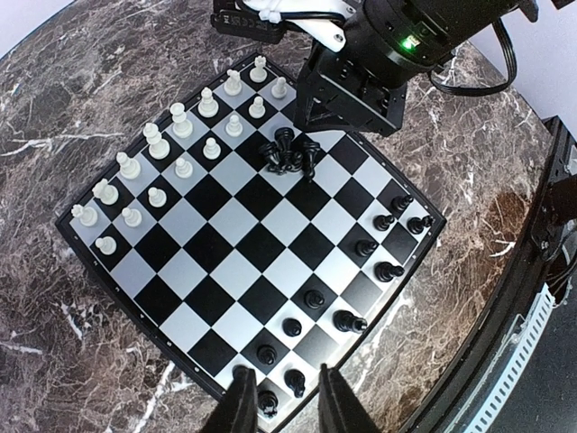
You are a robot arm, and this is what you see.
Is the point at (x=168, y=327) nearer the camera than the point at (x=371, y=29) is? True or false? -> False.
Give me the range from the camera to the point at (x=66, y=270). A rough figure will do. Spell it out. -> Twenty-five centimetres.
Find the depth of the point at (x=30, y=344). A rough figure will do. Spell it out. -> Twenty-two centimetres.
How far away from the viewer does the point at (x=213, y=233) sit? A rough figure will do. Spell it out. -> Twenty-six centimetres.
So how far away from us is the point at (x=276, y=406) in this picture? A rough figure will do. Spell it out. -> Twenty-three centimetres.
